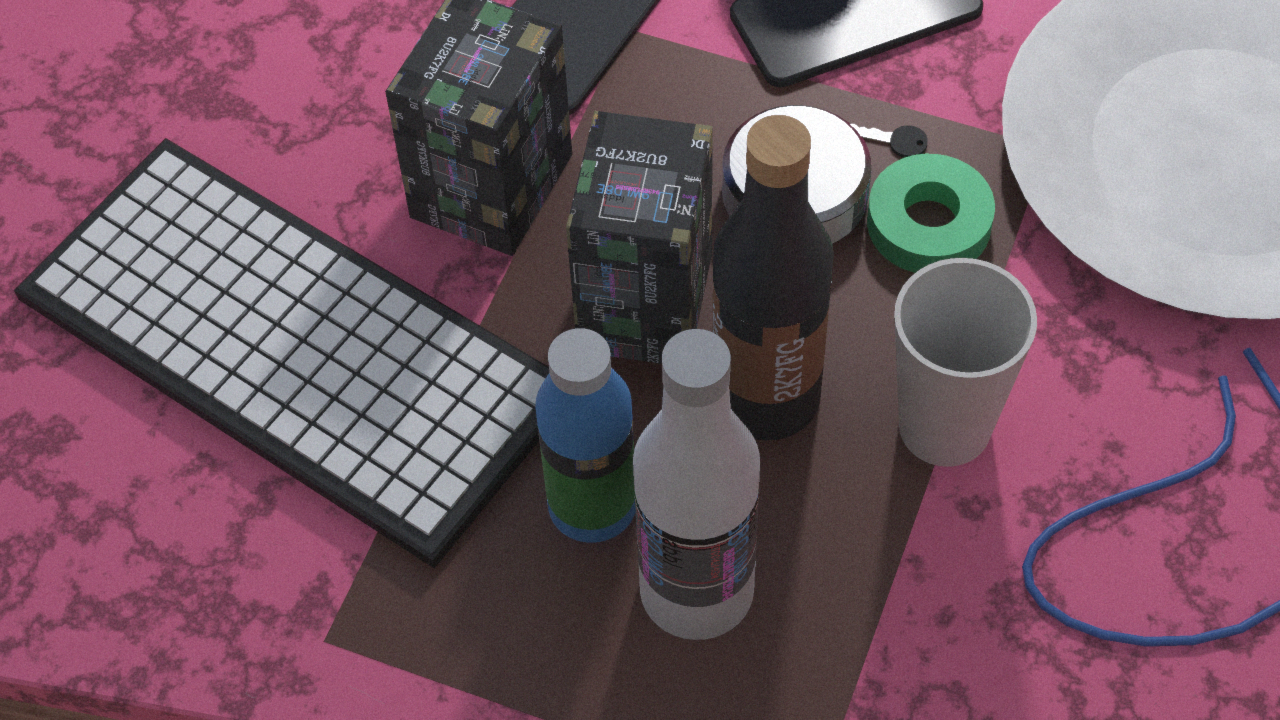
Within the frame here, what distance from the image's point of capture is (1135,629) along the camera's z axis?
1.150 m

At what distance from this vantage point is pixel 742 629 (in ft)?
3.787

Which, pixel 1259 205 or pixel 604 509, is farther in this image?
pixel 1259 205

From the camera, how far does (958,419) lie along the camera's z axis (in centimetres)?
114.6

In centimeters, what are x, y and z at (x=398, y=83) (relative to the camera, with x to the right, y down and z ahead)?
(-13.0, -14.9, 119.5)

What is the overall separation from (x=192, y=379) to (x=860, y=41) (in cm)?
44.8

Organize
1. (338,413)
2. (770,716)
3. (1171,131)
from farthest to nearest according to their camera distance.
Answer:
(1171,131), (338,413), (770,716)

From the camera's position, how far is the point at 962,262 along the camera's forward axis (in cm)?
113.6

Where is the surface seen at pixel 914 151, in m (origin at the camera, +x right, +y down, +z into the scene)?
(0.161, -0.123, 1.308)

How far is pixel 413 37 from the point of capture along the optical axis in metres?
1.366

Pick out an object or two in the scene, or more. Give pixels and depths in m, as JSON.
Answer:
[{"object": "cup", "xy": [960, 337], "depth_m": 1.185}]

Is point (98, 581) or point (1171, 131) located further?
point (1171, 131)

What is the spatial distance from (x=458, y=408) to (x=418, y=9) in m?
0.299

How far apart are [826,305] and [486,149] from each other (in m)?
0.208

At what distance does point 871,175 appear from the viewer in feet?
4.276

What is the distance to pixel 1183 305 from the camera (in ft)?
4.013

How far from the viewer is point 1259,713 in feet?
3.688

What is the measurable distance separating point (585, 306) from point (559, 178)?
5.21 inches
